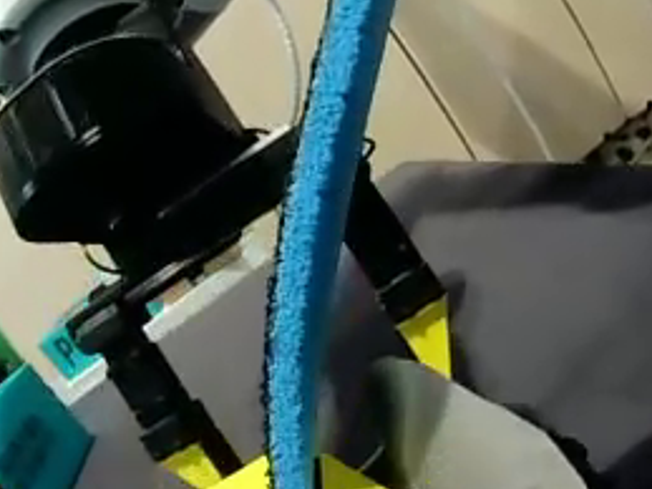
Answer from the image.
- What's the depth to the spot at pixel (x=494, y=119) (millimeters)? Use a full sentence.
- The depth of the spot at pixel (x=494, y=119) is 2134 millimeters.
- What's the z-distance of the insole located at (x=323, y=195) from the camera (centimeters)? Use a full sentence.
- The estimated depth of the insole located at (x=323, y=195) from the camera is 7.7 centimeters.
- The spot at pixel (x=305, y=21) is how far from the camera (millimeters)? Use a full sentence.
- Looking through the camera, the spot at pixel (x=305, y=21) is about 1966 millimeters away.
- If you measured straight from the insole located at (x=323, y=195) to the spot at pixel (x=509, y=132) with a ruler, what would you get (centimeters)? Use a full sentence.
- The Euclidean distance from the insole located at (x=323, y=195) to the spot at pixel (x=509, y=132) measures 227.2 centimeters.
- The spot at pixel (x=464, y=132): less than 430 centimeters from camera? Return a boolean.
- true
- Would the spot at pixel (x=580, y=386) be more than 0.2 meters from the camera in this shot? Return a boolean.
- true
